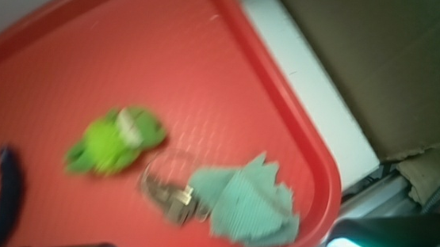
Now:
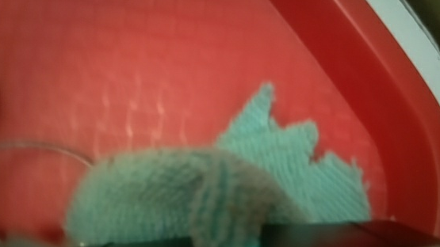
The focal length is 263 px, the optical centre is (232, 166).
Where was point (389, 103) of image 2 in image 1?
[315, 159]
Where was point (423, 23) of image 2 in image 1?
[354, 119]
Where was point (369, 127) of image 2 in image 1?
[310, 167]
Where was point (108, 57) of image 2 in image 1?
[207, 129]
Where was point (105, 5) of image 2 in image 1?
[208, 108]
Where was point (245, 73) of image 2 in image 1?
[259, 140]
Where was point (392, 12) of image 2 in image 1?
[335, 114]
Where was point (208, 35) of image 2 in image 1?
[246, 123]
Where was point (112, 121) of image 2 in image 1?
[206, 153]
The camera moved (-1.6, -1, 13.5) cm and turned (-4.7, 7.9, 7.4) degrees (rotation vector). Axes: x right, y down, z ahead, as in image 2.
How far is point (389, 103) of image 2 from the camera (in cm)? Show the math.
Same point in image 1: (315, 159)
Lens distortion: too large to triangulate
Estimated depth: about 8.4 cm
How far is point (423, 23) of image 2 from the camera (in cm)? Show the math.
Same point in image 1: (354, 119)
Lens distortion: too large to triangulate
Estimated depth: about 11.0 cm
